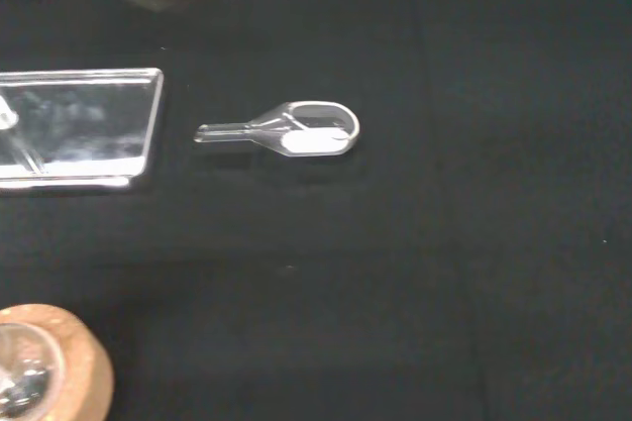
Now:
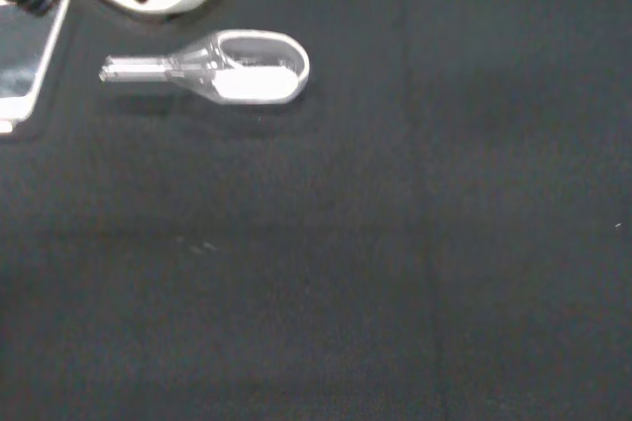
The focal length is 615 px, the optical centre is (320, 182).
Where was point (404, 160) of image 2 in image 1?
[436, 198]
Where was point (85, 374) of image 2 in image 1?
[204, 365]
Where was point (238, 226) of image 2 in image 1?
[310, 252]
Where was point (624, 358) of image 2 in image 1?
[614, 344]
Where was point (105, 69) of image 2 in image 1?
[199, 134]
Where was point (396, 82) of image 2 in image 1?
[425, 137]
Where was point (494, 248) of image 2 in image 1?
[510, 264]
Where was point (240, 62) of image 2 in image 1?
[306, 124]
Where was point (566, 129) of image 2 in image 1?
[562, 171]
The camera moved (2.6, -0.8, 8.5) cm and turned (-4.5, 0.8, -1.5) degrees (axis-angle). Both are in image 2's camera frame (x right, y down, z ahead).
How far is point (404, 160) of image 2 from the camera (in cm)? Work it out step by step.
Same point in image 1: (436, 198)
Lens distortion: small
Corrected for the turn = (436, 198) rotated by (4.5, -0.8, 1.5) degrees = (427, 153)
Shift in x = 427 - 404 = 23 px
Pixels from centre = 427 - 320 = 107 px
Depth = (focal length × move right - pixels from centre × move ahead) / shift = (615 × 2.6 - 107 × 8.5) / 23 = (1599 - 909.5) / 23 = 689.5 / 23 = 30.0 cm
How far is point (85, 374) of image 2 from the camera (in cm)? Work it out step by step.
Same point in image 1: (204, 365)
Lens distortion: small
Corrected for the turn = (204, 365) rotated by (4.5, -0.8, 1.5) degrees = (193, 311)
Shift in x = 193 - 85 = 108 px
Pixels from centre = 193 - 320 = -127 px
Depth = (focal length × move right - pixels from centre × move ahead) / shift = (615 × 2.6 - (-127) × 8.5) / 108 = (1599 - (-1079.5)) / 108 = 2678.5 / 108 = 24.8 cm
